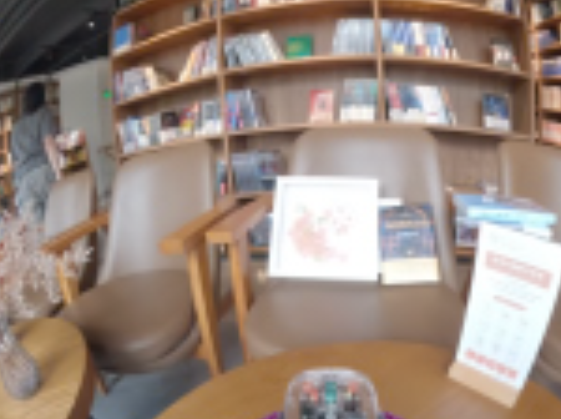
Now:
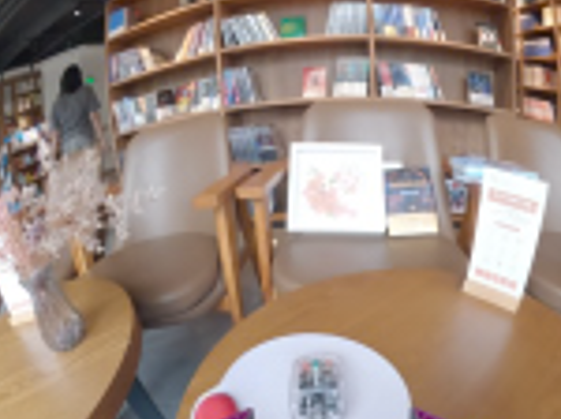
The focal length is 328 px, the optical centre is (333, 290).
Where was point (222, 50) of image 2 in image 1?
[225, 71]
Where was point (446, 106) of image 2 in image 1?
[459, 132]
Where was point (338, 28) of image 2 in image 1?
[345, 47]
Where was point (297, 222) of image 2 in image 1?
[281, 267]
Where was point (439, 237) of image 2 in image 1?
[440, 286]
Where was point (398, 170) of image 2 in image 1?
[396, 207]
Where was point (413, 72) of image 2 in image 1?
[424, 95]
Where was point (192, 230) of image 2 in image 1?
[176, 267]
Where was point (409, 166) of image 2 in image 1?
[409, 203]
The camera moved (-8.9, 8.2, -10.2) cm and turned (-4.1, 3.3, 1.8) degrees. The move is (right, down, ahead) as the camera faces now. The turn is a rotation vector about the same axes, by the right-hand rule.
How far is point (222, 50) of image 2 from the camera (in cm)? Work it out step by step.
Same point in image 1: (225, 71)
Lens distortion: too large to triangulate
Depth ≈ 144.5 cm
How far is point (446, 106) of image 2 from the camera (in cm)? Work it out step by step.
Same point in image 1: (459, 132)
Lens distortion: too large to triangulate
Depth ≈ 185.8 cm
